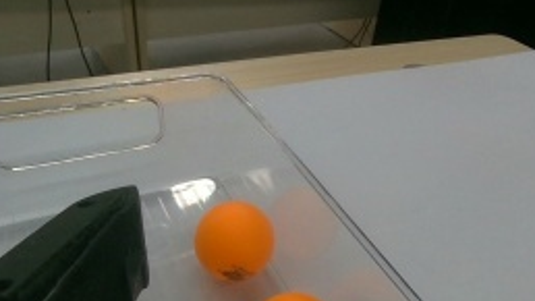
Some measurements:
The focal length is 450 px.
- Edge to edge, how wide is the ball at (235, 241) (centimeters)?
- About 3.9 cm
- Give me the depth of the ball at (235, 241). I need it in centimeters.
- About 21.5 cm
